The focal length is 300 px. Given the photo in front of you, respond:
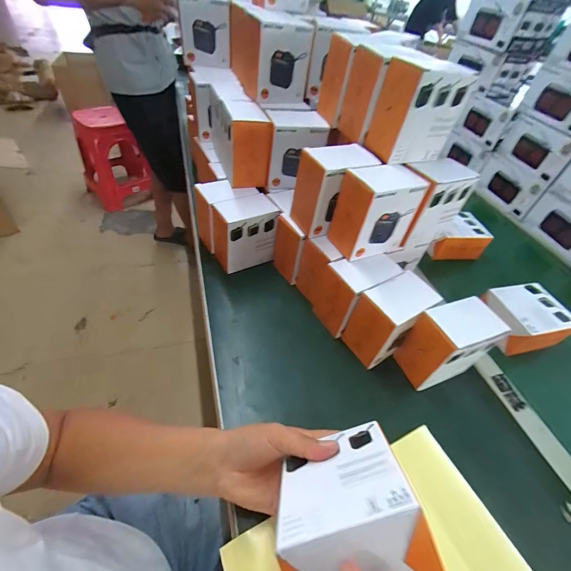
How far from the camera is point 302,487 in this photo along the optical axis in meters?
0.244

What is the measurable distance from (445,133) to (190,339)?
3.652ft

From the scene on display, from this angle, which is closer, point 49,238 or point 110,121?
point 110,121

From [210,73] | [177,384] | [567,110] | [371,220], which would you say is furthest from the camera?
[177,384]

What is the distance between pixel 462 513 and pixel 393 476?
23.1cm

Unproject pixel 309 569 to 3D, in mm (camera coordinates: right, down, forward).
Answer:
(16, 184, 194)

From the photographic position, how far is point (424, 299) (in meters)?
0.421

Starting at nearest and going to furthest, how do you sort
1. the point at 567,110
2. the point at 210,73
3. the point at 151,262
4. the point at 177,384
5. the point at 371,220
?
the point at 371,220 → the point at 210,73 → the point at 567,110 → the point at 177,384 → the point at 151,262

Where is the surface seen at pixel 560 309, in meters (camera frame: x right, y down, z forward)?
(0.465, 0.039, 0.507)

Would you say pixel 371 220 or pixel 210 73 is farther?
pixel 210 73

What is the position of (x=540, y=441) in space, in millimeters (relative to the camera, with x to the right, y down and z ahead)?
(348, 212, 409)

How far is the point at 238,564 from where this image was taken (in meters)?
0.290

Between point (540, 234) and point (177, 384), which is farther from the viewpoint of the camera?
point (177, 384)

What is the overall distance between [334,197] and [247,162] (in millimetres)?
186

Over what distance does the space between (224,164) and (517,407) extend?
61.4 centimetres

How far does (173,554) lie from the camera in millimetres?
406

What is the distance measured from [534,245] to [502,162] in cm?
24.5

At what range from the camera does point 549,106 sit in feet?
2.313

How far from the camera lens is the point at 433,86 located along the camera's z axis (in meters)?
0.359

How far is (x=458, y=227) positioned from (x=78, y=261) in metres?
1.641

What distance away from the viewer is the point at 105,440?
1.048 ft

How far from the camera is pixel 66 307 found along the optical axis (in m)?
1.328

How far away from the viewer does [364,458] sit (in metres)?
0.250
